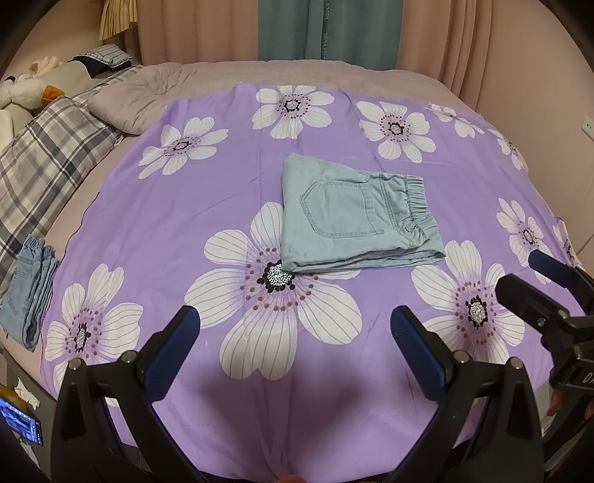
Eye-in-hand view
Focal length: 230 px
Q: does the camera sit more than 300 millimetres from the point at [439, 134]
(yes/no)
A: yes
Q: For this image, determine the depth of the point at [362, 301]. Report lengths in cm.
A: 26.2 centimetres
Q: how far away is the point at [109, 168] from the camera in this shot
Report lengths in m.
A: 0.468 metres
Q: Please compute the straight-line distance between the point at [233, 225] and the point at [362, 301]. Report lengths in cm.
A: 21.4 centimetres
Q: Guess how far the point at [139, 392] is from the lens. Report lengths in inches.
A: 1.8 inches
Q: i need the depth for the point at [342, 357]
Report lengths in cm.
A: 21.9 centimetres
